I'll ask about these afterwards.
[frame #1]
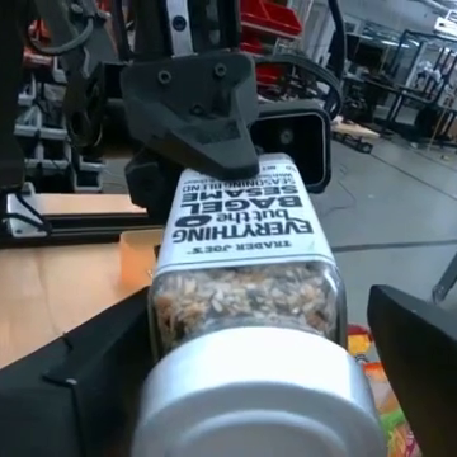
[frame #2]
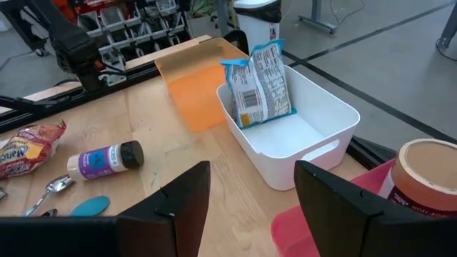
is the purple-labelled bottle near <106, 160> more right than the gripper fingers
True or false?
False.
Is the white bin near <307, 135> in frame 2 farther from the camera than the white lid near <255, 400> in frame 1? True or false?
True.
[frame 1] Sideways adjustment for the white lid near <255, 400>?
0.6 cm to the left.
